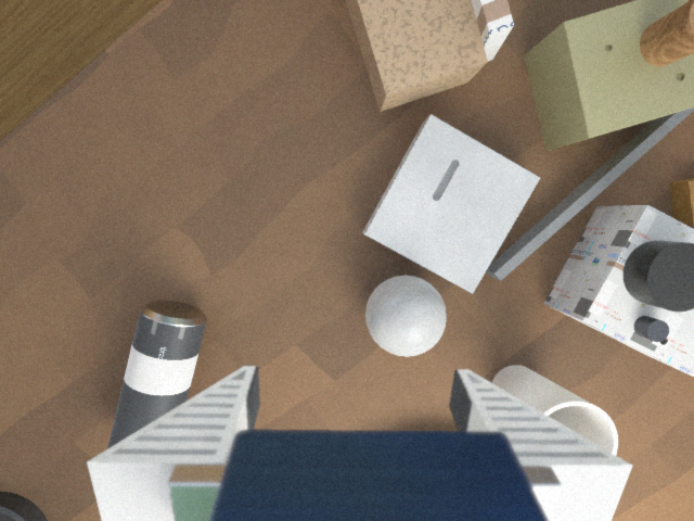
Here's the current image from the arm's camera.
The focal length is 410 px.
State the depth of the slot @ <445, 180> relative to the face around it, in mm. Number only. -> 5
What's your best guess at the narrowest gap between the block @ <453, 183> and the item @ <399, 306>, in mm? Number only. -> 9
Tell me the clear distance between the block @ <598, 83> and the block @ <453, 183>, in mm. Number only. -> 32
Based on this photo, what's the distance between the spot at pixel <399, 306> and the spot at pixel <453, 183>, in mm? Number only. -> 110
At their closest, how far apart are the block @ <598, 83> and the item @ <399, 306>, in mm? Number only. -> 156
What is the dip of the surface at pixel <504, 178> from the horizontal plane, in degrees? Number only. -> 0
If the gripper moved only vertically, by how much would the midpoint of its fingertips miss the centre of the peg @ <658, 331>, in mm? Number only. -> 232
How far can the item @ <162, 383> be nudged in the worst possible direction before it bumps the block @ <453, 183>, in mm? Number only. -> 153
